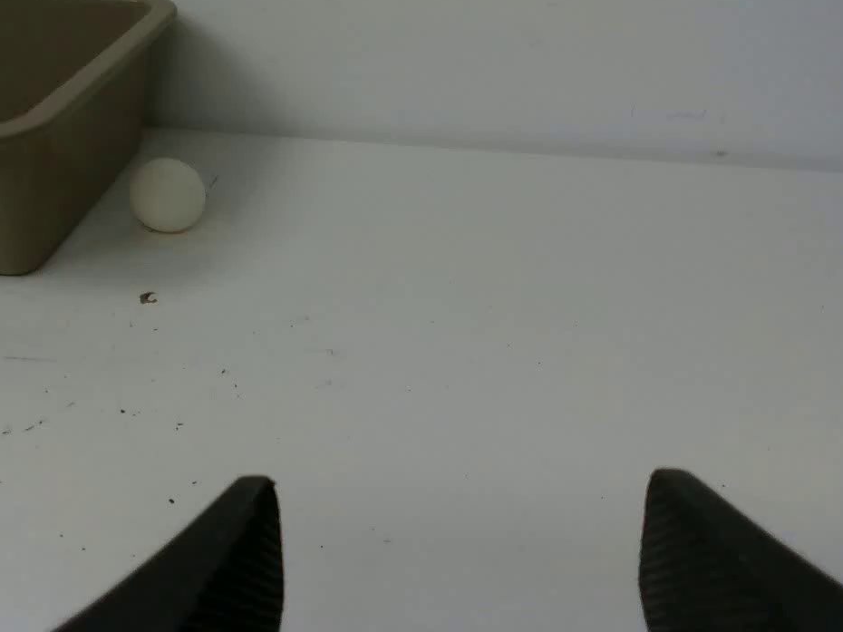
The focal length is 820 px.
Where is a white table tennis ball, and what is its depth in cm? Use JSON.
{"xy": [168, 193], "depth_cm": 45.5}
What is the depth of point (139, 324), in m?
0.402
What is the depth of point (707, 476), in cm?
34.4
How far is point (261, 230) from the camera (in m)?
0.482
